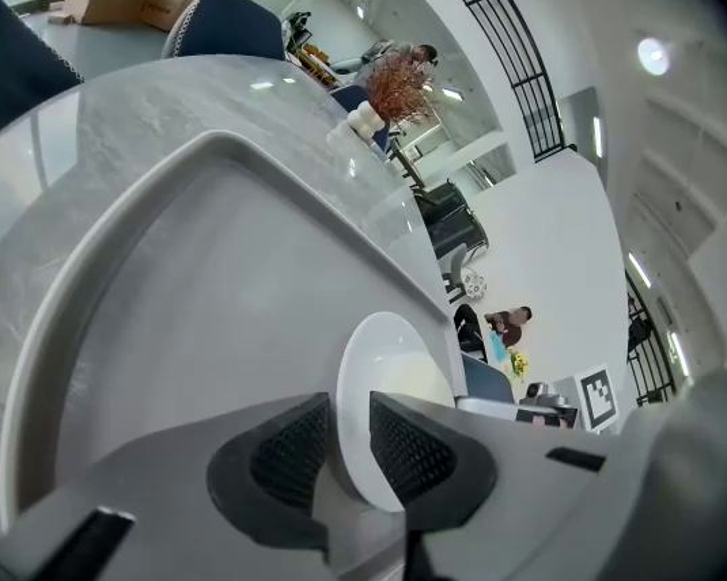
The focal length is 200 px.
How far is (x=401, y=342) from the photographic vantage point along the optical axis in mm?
186

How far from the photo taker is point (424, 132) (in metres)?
4.25

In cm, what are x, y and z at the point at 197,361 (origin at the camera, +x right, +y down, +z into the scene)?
(-7.1, 3.1, 7.0)

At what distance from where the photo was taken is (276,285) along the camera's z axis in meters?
0.12

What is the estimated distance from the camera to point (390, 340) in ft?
0.58

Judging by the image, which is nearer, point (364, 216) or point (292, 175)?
point (292, 175)

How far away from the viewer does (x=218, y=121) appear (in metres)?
0.13

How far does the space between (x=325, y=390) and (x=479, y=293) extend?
10.167ft

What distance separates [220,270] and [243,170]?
0.08m

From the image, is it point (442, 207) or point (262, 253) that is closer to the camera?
point (262, 253)

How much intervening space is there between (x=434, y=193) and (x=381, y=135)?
2.86 m

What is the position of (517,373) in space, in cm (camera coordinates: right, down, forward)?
(98.4, 52.9, 110.6)

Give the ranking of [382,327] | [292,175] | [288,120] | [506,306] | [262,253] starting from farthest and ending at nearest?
[506,306], [288,120], [382,327], [292,175], [262,253]

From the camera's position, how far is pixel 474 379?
551mm

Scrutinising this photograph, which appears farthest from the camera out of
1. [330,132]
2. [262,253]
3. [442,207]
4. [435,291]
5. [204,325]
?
[442,207]

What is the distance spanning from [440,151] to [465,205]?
2.07 m

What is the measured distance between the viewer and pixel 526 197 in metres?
2.75

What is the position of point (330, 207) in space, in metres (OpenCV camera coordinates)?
(-0.027, -0.071, 0.164)

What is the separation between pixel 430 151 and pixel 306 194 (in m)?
5.37

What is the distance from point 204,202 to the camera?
9.2cm

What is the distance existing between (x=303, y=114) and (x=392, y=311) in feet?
1.17

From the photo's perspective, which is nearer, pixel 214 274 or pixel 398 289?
pixel 214 274

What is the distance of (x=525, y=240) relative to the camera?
2.60m
